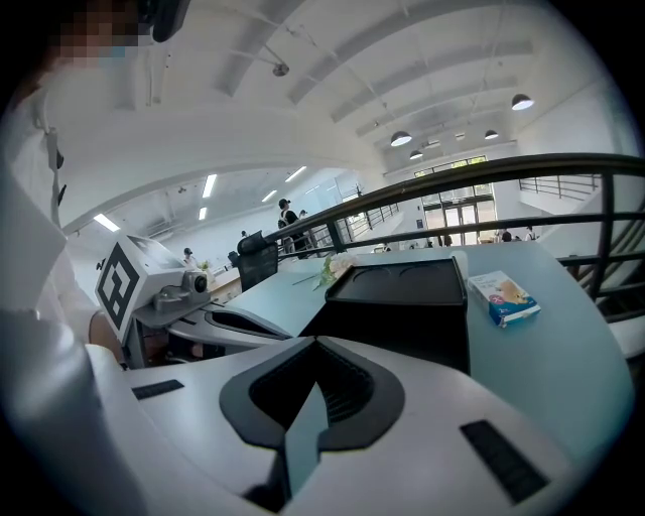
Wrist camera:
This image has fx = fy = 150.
the box at pixel x=403, y=303 depth (from camera): 213 millimetres.
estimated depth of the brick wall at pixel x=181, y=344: Not visible.
est. distance the point at x=285, y=276 to the point at x=308, y=317: 459 millimetres.
the point at x=253, y=150 z distance from camera: 2064 millimetres.
